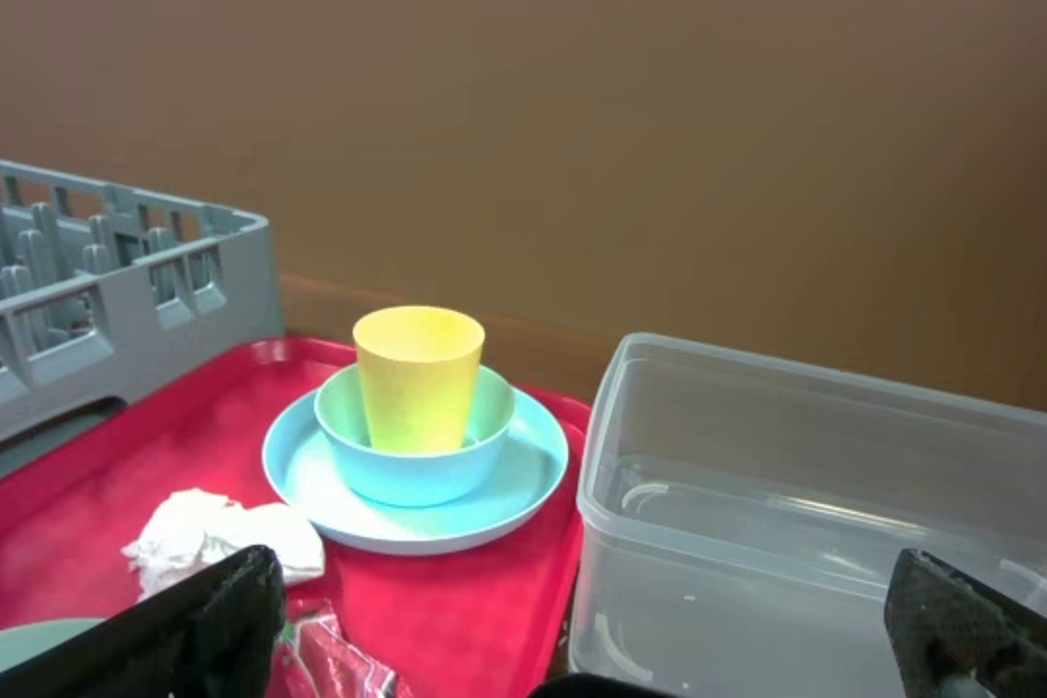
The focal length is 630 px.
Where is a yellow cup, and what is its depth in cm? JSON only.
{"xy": [417, 340], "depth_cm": 37.9}
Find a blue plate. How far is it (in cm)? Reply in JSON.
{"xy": [450, 526], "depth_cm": 34.7}
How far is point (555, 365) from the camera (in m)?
0.562
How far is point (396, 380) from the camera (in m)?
0.343
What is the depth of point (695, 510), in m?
0.400
